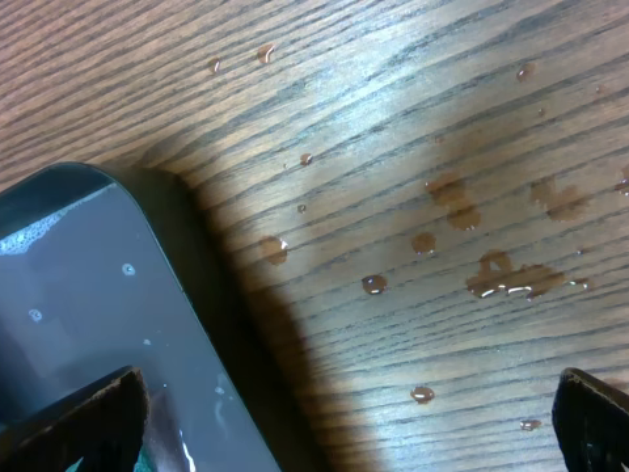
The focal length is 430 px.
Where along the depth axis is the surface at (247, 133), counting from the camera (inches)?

6.6

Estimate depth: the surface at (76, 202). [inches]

7.3

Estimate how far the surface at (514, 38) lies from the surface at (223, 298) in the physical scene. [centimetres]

14.1

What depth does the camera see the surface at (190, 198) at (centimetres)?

18.1

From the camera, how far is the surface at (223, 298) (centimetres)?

17.1

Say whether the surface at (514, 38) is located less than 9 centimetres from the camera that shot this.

no

